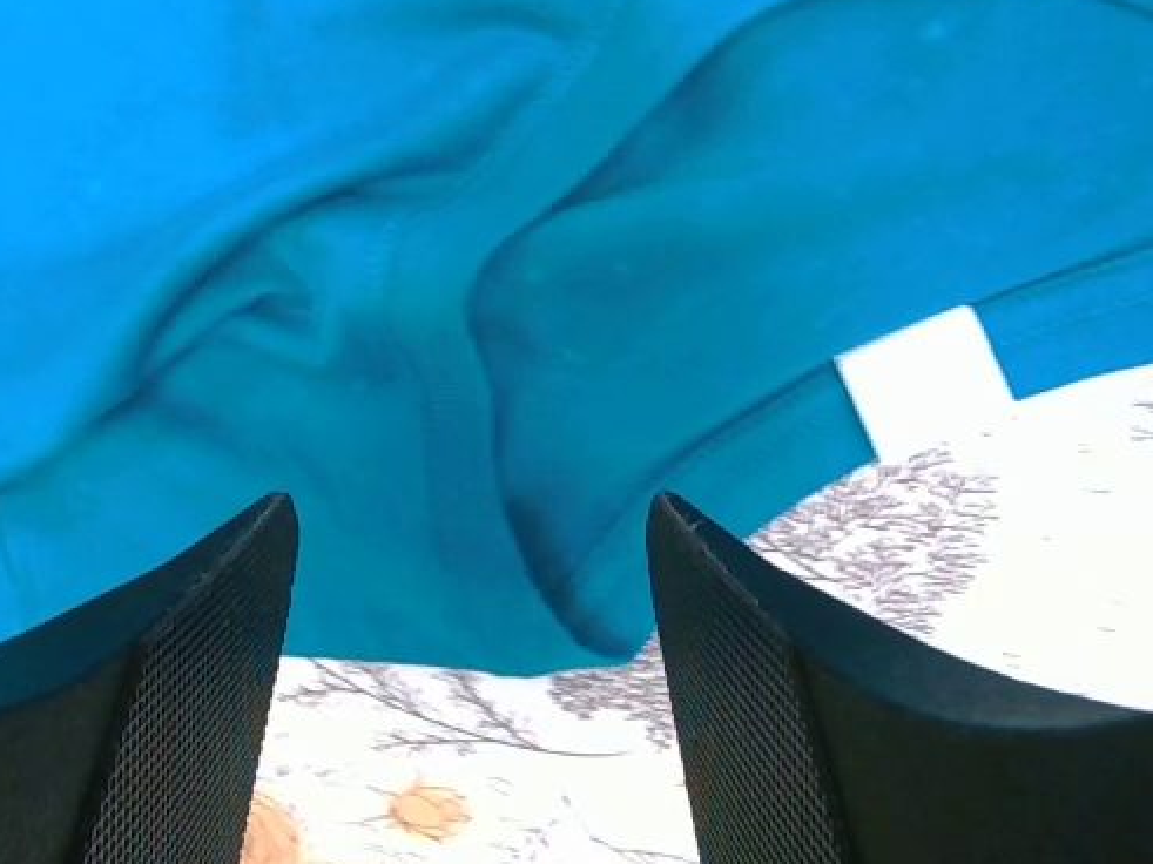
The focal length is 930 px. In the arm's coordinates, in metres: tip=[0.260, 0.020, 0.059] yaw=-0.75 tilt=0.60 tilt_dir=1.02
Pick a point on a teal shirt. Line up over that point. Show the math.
Teal shirt: pixel (447, 184)
Going straight down, the gripper lands at: (501, 423)
Offset right in the picture ~ -0.010 m
Offset up in the picture ~ 0.048 m
Picture right, in the arm's axes = (cos(yaw), sin(yaw)) = (cos(-0.75), sin(-0.75)) = (0.732, -0.682)
Picture up, in the arm's axes = (-sin(yaw), cos(yaw)) = (0.682, 0.732)
Move = offset right * picture right + offset up * picture up = -0.010 * (0.732, -0.682) + 0.048 * (0.682, 0.732) = (0.025, 0.042) m
Goal = tip + move = (0.260, 0.020) + (0.025, 0.042) = (0.285, 0.062) m
Length of the move = sqrt(0.025**2 + 0.042**2) = 0.049 m
Lined up to begin with (within 0.02 m)? 0.049 >= 0.02, so no
